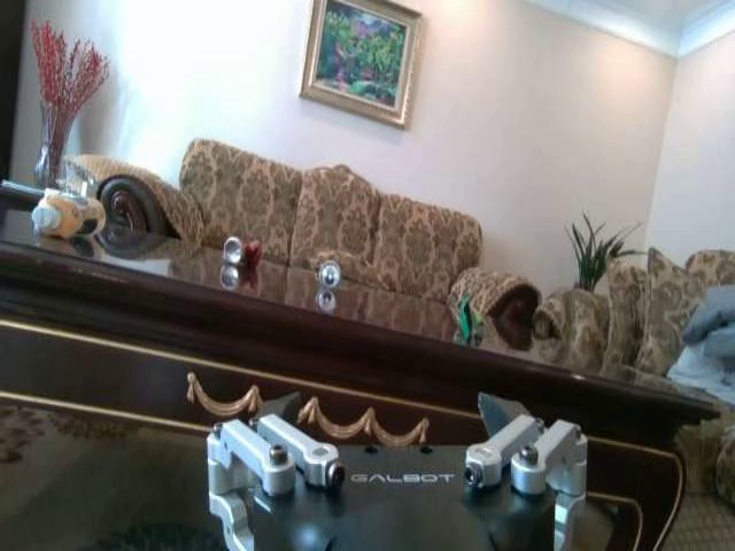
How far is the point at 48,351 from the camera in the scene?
2.065 ft

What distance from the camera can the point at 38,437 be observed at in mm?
1105

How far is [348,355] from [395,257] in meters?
1.832

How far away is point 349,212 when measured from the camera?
2488 mm

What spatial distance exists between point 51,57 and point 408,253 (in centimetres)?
238.3

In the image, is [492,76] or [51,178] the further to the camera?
[492,76]

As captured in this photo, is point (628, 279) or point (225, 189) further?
point (225, 189)

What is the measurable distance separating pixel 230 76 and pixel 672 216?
354.0 centimetres

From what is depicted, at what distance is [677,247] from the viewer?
2905 millimetres

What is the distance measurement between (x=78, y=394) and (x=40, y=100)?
245.6cm

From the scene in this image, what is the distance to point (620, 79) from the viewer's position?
3042 mm

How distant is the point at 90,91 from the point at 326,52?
1.593m

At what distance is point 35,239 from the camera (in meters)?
0.637

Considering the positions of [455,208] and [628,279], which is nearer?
[628,279]

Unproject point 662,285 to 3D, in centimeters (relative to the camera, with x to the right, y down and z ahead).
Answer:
(125.8, 2.5, 158.7)

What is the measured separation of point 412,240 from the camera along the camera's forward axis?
2526mm

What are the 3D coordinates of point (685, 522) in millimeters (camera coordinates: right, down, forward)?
(990, 581, 1157)

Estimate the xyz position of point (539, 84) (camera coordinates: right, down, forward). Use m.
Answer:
(1.344, -1.162, 2.952)

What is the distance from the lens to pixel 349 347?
0.686 m

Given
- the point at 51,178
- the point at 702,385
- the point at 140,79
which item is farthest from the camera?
the point at 140,79

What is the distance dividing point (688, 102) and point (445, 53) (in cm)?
200.6

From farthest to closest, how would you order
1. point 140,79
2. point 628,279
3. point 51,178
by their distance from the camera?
1. point 140,79
2. point 51,178
3. point 628,279

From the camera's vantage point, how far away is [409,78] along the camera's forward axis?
2793 millimetres
